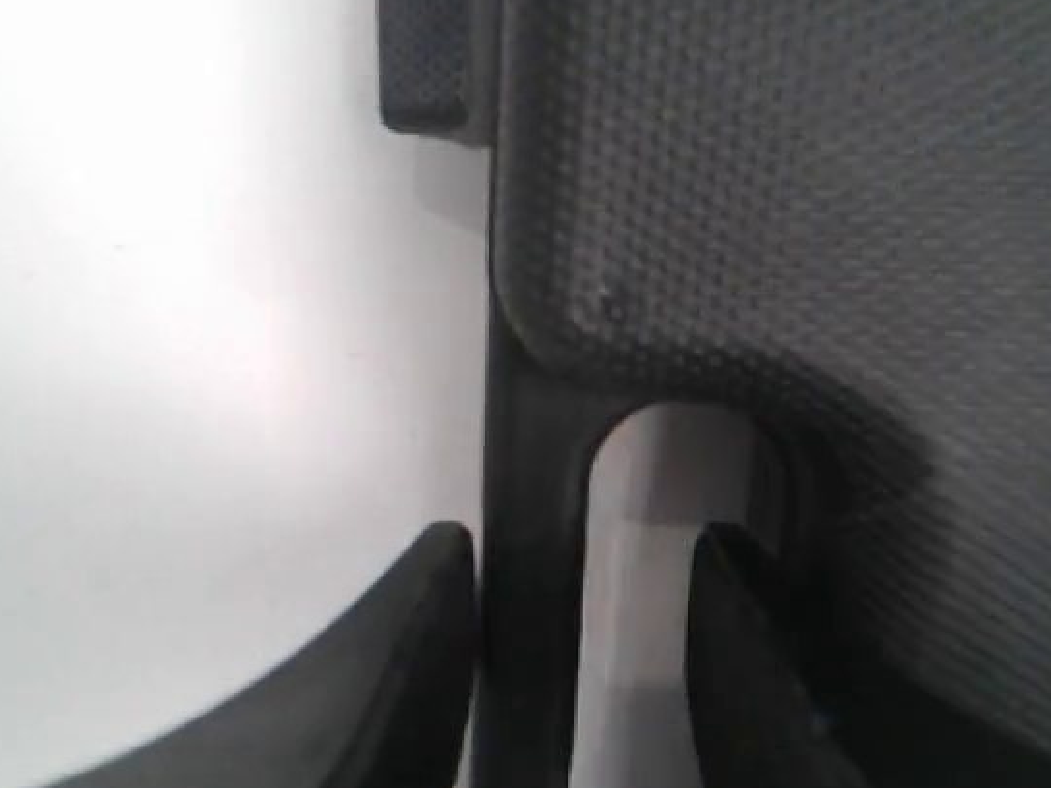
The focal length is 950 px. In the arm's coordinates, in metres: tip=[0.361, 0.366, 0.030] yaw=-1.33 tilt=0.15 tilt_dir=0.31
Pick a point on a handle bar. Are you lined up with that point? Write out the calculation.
Handle bar: at (530, 609)
Spot straight below the gripper: (584, 644)
Error right in the image: about -0.007 m
Error up in the image: about 0.007 m
Image right, in the arm's axes = (cos(yaw), sin(yaw)) = (cos(-1.33), sin(-1.33)) = (0.238, -0.971)
Image up, in the arm's axes = (-sin(yaw), cos(yaw)) = (0.971, 0.238)
Move = error right * image right + error up * image up = -0.007 * (0.238, -0.971) + 0.007 * (0.971, 0.238) = (0.005, 0.008) m
Target = tip + move = (0.361, 0.366) + (0.005, 0.008) = (0.366, 0.374) m
Distance to move = sqrt(0.005^2 + 0.008^2) = 0.009 m
Lined up (within 0.02 m)? 0.009 < 0.02, so yes
